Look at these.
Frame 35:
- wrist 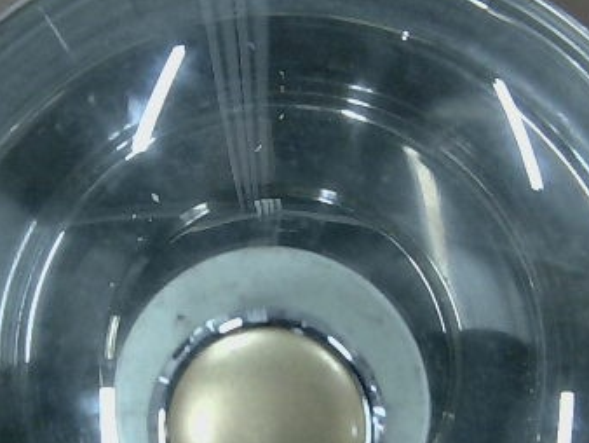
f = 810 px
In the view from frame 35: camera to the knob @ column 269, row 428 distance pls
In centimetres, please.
about 13.9 cm
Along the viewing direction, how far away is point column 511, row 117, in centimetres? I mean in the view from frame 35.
about 22.8 cm
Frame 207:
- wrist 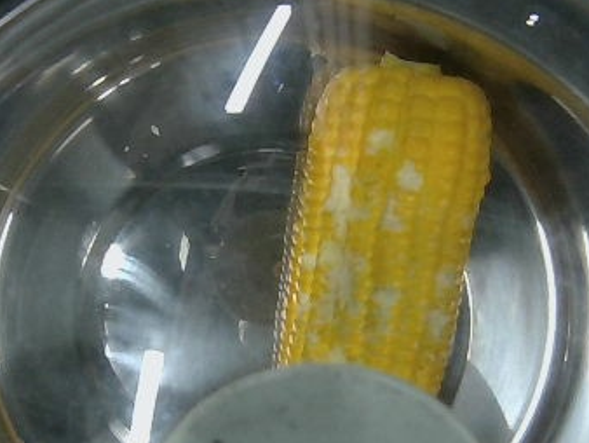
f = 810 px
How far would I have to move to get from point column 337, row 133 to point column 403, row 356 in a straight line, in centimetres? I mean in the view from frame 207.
about 6.4 cm
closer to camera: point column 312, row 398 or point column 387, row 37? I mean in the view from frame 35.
point column 312, row 398
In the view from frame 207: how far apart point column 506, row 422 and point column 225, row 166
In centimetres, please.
about 13.2 cm
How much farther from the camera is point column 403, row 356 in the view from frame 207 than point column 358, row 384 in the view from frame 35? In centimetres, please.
8.2 cm
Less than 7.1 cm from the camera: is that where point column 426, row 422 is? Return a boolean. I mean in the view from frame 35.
false
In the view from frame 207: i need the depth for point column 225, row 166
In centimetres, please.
about 27.1 cm
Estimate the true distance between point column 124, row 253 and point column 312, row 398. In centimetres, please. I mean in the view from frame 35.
about 15.1 cm
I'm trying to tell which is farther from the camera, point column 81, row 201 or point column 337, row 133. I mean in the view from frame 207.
point column 81, row 201
